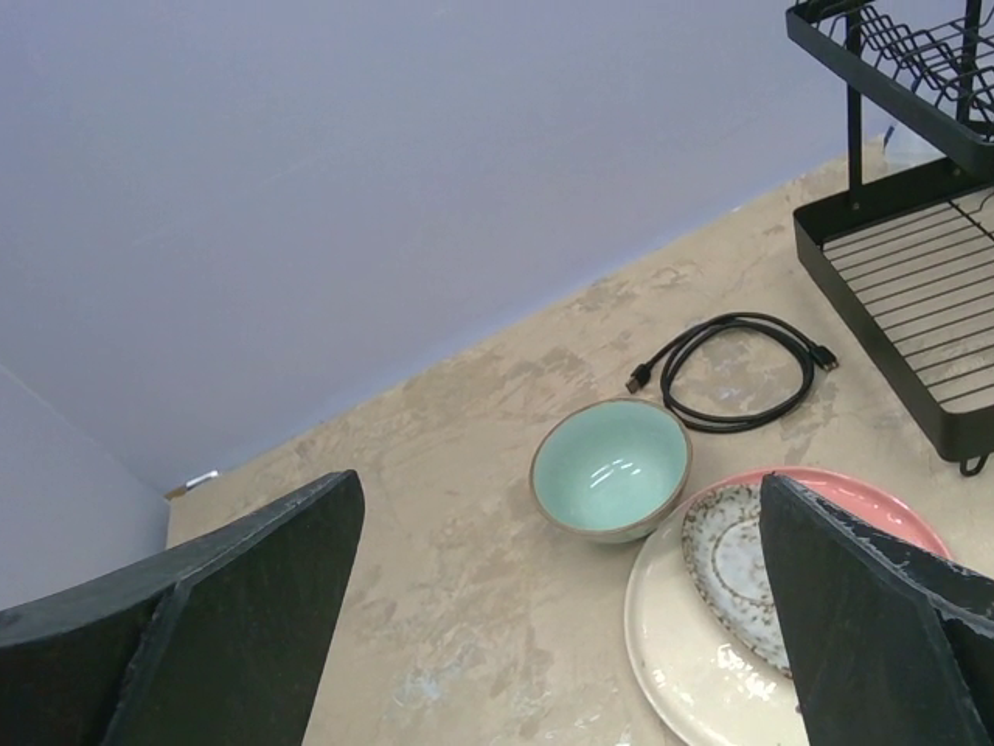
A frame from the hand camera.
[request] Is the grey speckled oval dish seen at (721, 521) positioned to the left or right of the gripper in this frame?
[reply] right
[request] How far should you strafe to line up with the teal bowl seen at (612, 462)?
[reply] right by 2.4 centimetres
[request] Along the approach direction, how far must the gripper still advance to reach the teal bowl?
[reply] approx. 21.7 centimetres
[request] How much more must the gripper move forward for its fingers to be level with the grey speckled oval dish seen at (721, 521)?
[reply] approx. 15.9 centimetres
